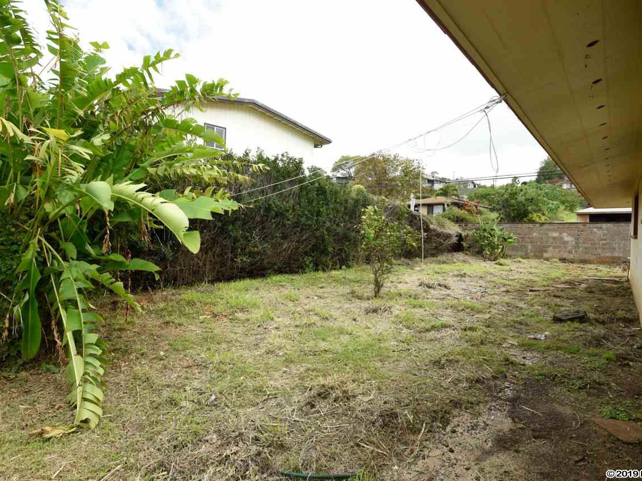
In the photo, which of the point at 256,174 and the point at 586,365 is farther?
the point at 256,174

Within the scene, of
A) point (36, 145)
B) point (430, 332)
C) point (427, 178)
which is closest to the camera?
point (36, 145)

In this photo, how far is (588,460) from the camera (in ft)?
6.61

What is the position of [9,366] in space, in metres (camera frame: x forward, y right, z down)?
(2.86, -2.70, 1.09)

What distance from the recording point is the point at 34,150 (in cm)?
247

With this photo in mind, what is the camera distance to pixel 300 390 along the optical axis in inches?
110

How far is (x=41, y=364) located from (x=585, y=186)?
1037 centimetres

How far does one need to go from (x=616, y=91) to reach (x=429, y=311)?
3.51 m

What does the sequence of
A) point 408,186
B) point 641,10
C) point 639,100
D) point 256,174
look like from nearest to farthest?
1. point 641,10
2. point 639,100
3. point 256,174
4. point 408,186

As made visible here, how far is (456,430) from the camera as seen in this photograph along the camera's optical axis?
92.0 inches

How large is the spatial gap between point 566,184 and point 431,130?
50784 mm

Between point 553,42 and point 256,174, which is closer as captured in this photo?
point 553,42

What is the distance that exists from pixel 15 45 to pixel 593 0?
3.78 metres

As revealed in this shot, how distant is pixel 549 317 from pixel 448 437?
3.91 meters

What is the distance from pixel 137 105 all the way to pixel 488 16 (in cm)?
275

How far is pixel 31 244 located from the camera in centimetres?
257

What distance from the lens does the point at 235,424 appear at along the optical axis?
228 cm

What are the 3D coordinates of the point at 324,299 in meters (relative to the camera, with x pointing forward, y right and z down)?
(6.08, 0.06, 1.06)

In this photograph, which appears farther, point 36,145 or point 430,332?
point 430,332

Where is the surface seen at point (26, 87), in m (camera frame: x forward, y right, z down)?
(2.71, -2.41, -1.25)

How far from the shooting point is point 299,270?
8.50 metres

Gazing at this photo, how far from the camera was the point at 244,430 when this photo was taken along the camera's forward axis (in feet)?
7.26

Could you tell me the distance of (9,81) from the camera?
9.50 ft
